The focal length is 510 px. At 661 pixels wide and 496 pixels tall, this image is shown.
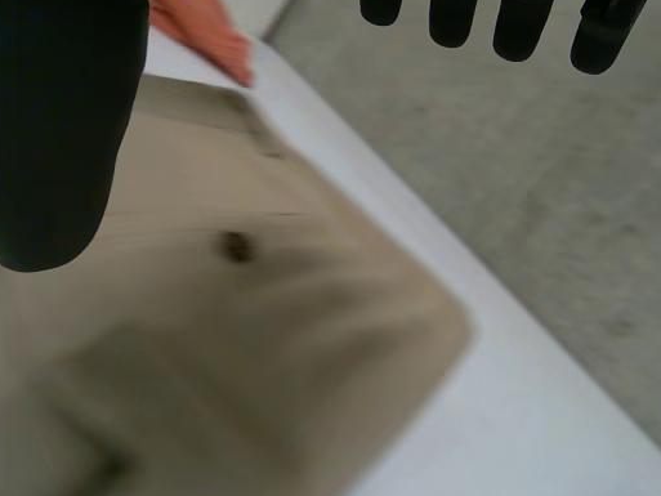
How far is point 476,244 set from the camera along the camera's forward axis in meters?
0.726

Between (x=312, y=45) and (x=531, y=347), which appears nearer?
(x=531, y=347)

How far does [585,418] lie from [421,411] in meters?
0.277

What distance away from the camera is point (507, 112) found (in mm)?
702

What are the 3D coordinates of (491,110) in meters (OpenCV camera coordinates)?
(0.233, -0.199, 0.715)

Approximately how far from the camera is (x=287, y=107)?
0.678 meters

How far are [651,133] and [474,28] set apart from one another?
290 millimetres

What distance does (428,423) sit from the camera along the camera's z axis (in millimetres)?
314

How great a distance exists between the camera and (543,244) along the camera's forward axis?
671 mm

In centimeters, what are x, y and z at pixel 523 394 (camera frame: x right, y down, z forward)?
(17.0, 12.9, 44.1)

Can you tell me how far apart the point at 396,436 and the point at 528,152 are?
521mm

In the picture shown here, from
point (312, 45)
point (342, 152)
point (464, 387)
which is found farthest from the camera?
point (312, 45)

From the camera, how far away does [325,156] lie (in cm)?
61.4

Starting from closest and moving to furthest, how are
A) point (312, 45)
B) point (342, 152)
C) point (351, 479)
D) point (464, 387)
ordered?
1. point (351, 479)
2. point (464, 387)
3. point (342, 152)
4. point (312, 45)

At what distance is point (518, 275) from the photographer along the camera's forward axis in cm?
68.9

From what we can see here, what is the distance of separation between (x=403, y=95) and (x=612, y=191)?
0.345m

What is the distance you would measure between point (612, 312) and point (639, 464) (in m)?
0.188

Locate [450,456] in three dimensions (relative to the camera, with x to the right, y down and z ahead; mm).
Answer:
(71, 123, 301)

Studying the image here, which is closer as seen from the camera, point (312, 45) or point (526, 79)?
point (526, 79)

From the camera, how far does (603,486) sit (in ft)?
1.318

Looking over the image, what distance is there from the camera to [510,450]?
35.1cm

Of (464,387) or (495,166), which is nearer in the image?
(464,387)

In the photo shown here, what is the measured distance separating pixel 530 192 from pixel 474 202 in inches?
3.15
